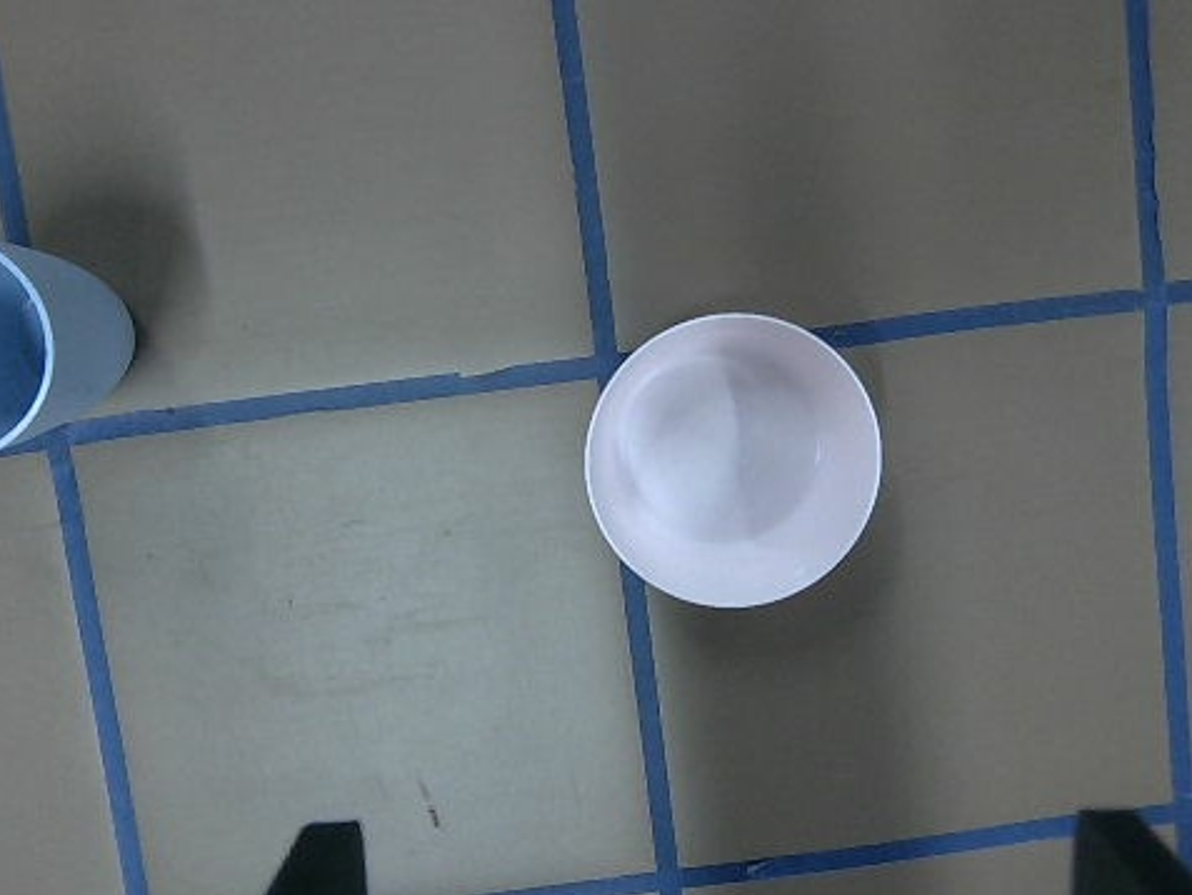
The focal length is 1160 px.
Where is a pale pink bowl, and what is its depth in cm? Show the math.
Position in the image: (733, 458)
Edge pixels: (586, 461), (883, 461)
Size in the image = 883 − 586 = 297 px
Physical size ≈ 12.1 cm
Depth = focal length × physical size / size in the image = 1160 × 12.1 / 297 = 47.3 cm
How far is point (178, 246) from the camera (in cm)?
49.2
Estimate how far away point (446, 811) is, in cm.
52.4
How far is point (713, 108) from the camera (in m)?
0.49
